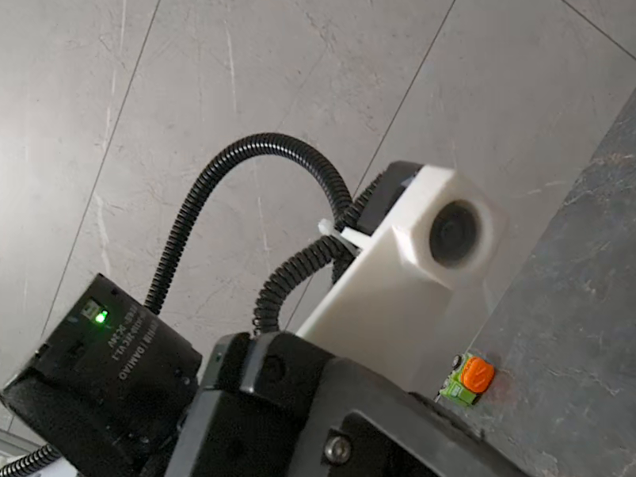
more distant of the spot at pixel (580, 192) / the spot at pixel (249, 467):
spot at pixel (580, 192)
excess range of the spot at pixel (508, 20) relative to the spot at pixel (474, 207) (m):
0.381
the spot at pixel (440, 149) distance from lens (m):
0.590
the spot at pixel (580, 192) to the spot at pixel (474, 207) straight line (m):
0.360
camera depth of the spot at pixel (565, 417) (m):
0.341
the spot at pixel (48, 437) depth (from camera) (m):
0.196
